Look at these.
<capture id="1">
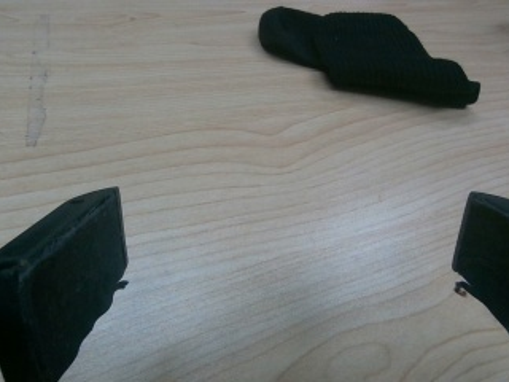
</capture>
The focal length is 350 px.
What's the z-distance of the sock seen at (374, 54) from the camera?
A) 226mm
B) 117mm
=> A
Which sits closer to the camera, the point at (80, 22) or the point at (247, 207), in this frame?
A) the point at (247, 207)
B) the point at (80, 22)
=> A
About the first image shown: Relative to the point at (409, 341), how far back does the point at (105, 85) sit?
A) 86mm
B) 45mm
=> A
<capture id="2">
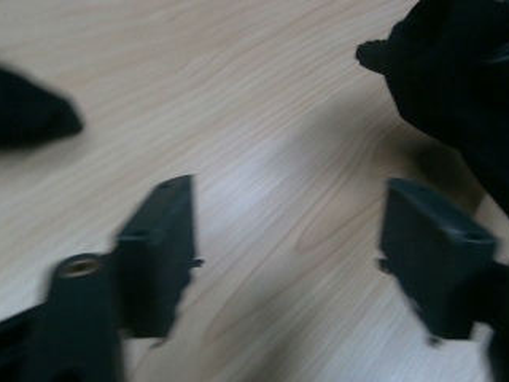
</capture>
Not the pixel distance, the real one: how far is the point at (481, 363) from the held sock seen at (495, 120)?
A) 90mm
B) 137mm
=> A
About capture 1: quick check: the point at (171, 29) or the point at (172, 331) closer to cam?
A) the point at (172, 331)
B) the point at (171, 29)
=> A
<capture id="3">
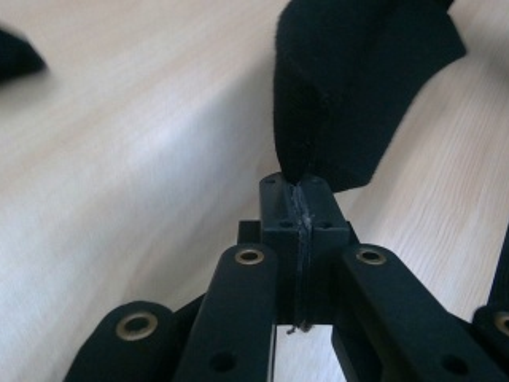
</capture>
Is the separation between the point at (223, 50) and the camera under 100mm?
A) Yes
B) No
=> B
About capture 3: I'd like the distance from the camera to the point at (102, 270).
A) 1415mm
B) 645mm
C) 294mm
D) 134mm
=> D
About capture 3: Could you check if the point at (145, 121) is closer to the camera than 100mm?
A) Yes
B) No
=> B
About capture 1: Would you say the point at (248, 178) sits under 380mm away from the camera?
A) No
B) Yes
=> B
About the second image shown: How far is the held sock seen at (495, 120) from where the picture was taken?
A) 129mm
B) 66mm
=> A
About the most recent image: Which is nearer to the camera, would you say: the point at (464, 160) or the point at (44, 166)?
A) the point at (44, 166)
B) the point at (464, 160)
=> A
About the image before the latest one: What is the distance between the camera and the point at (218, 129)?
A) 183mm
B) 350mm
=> A
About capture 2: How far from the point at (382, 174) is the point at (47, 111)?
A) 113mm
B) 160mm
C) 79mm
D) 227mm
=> B
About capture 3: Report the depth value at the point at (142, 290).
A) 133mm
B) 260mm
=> A
